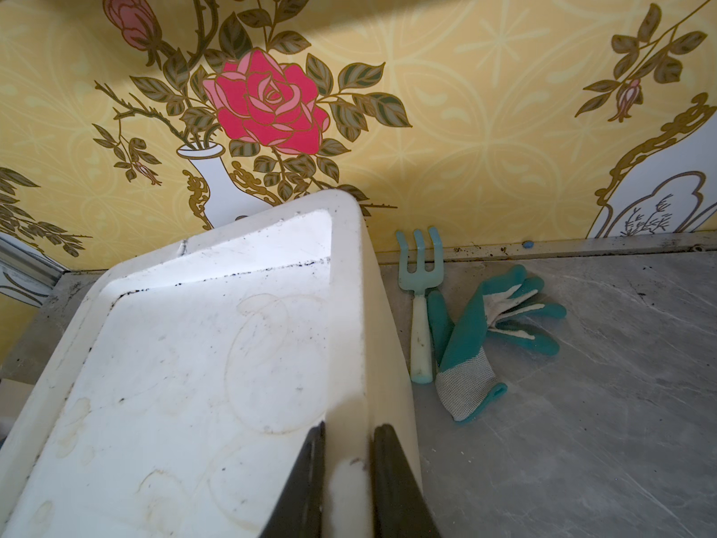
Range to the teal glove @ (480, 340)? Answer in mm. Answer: 334
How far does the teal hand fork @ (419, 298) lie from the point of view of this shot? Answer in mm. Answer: 402
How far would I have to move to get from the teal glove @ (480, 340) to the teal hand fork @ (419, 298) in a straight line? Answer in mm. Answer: 92
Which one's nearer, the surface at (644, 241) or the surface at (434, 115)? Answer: surface at (434, 115)
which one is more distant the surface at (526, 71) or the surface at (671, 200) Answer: surface at (671, 200)
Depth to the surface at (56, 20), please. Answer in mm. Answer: 265
